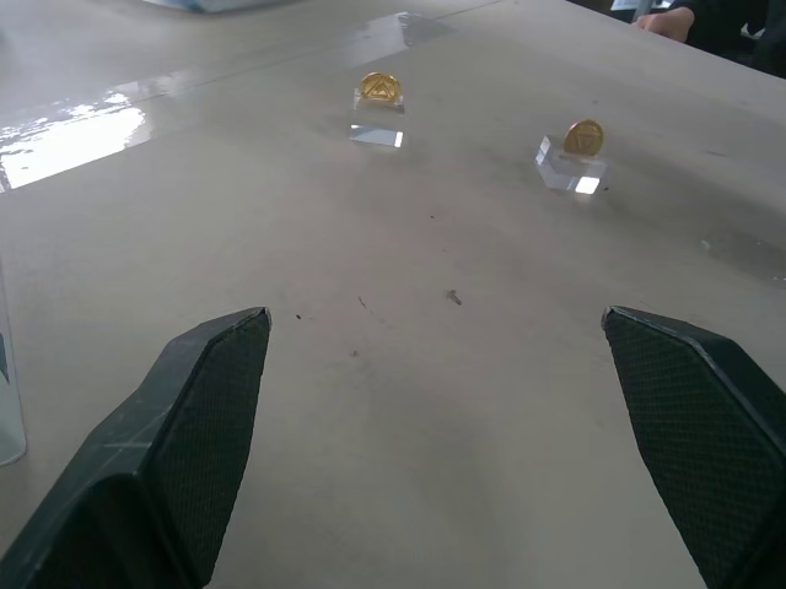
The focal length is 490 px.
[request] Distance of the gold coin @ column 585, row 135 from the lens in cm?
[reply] 26.6 cm
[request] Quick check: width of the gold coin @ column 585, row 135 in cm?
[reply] 2.1 cm
